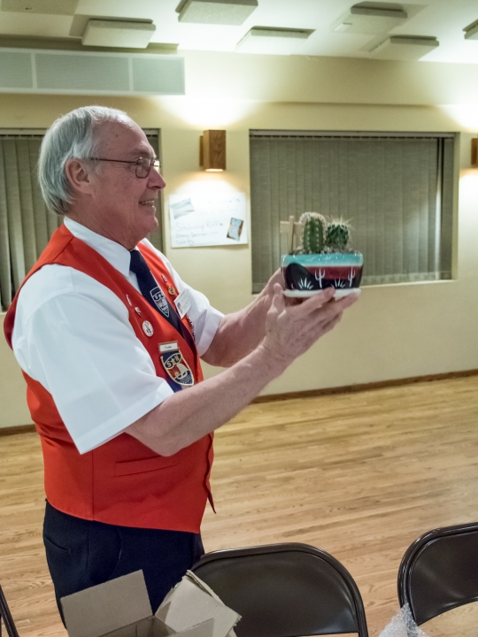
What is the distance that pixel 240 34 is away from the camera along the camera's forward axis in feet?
14.2

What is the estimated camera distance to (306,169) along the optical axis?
5.17m

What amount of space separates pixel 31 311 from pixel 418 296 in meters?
4.86

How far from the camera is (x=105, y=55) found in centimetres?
430

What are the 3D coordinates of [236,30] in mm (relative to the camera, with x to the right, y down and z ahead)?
(-15, -1927, 4215)

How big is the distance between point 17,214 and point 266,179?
76.2 inches

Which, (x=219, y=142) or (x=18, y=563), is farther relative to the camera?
(x=219, y=142)

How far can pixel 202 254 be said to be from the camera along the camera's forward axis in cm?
488

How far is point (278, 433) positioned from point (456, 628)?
2.22 metres

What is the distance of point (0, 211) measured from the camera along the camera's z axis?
444 centimetres

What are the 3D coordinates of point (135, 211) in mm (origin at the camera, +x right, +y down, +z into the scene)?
(-208, -215, 1272)

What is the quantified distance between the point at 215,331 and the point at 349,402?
3.62 m

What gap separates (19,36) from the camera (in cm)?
421

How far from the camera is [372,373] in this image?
5441 mm

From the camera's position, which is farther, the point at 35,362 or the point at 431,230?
the point at 431,230

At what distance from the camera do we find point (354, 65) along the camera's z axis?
16.6 feet

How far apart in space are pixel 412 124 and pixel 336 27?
1.48 m

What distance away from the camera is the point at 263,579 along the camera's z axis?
119 cm

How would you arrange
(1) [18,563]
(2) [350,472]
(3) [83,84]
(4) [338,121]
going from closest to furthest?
(1) [18,563] → (2) [350,472] → (3) [83,84] → (4) [338,121]

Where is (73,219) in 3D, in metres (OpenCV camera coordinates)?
(-0.33, -0.20, 1.27)

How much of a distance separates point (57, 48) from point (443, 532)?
4.17 m

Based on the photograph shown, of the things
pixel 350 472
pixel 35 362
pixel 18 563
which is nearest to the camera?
pixel 35 362

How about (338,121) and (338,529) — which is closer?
(338,529)
